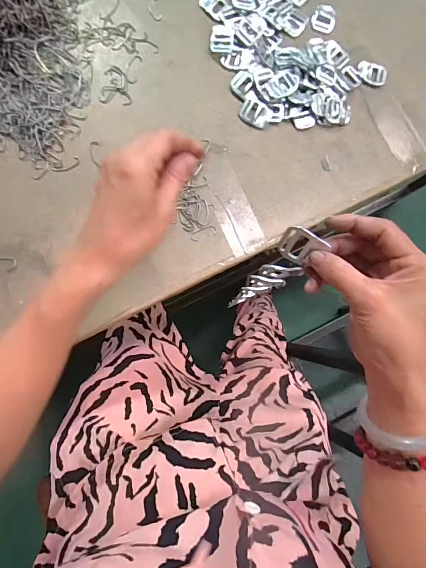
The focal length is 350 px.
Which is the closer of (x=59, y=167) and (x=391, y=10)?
(x=59, y=167)

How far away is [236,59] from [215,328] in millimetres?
825

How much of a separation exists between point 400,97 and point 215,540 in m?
0.554

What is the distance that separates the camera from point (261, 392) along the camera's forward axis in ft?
1.809

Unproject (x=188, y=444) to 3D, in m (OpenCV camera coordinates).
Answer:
(-0.025, 0.169, 0.368)

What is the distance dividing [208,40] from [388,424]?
48.0cm

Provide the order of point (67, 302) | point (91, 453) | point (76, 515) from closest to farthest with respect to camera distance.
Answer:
1. point (67, 302)
2. point (76, 515)
3. point (91, 453)

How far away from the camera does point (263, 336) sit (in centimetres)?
74.8

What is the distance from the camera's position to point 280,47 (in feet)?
1.500

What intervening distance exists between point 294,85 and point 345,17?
16.7 cm

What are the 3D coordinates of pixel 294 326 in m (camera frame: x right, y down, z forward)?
(0.244, 0.127, 1.053)

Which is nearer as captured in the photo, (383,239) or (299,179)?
(383,239)

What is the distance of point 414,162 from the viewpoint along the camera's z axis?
46.1cm

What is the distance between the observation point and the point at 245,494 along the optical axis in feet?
0.939

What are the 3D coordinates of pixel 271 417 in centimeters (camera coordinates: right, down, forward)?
(8.2, 18.6, 49.0)

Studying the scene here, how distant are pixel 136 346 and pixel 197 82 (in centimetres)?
39.2

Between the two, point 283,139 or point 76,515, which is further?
point 283,139

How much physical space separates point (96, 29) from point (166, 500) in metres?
0.542

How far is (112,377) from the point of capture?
1.661 ft

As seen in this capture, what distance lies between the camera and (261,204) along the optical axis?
1.425 feet

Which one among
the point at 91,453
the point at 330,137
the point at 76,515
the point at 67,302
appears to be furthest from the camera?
the point at 330,137

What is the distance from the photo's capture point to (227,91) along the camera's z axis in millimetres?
449

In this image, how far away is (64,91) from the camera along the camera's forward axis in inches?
16.77
